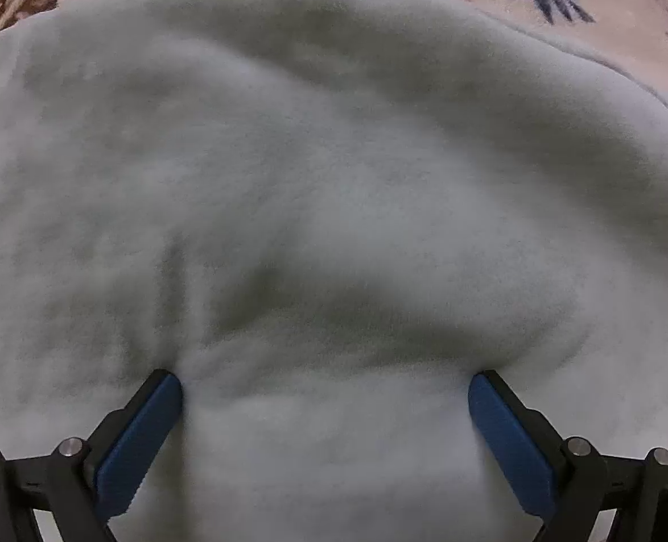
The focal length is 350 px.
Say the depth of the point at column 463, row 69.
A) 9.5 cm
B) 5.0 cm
A) 9.5 cm
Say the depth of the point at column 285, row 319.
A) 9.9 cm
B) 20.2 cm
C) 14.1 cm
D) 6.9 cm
A) 9.9 cm
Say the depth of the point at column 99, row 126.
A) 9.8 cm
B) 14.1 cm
A) 9.8 cm
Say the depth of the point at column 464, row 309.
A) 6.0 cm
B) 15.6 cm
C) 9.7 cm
C) 9.7 cm
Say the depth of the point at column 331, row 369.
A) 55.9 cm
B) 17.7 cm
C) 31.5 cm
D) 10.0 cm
D) 10.0 cm
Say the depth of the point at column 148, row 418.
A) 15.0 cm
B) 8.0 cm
B) 8.0 cm
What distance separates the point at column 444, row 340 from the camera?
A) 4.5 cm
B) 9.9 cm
B) 9.9 cm
